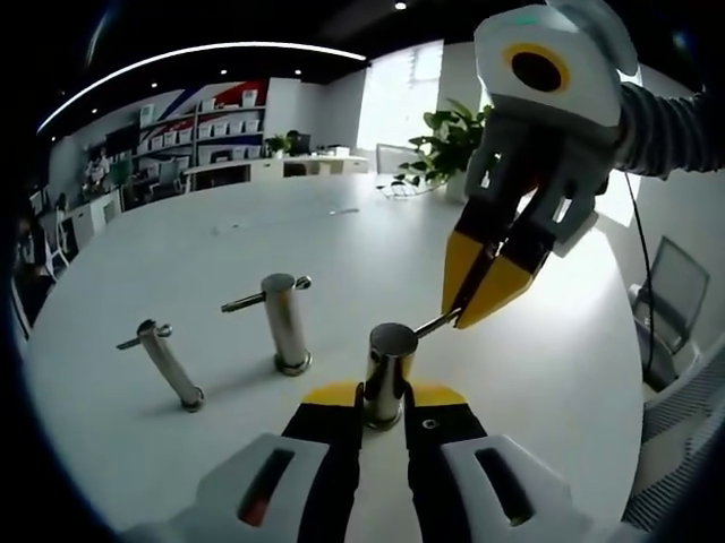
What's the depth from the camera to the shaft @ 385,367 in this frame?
Roughly 90 mm from the viewpoint.
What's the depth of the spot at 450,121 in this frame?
Roughly 619 mm from the viewpoint.
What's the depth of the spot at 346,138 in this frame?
Roughly 4063 mm from the viewpoint.
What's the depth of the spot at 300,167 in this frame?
Roughly 3520 mm from the viewpoint.
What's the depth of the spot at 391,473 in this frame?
Roughly 92 mm from the viewpoint.
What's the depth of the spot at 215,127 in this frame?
Roughly 3045 mm from the viewpoint.
